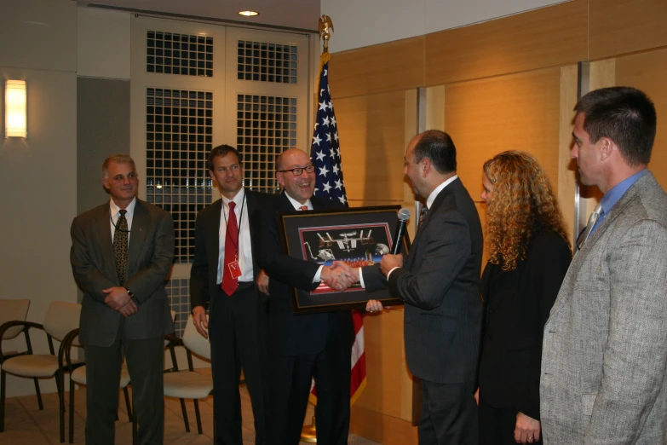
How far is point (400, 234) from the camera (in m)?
3.406
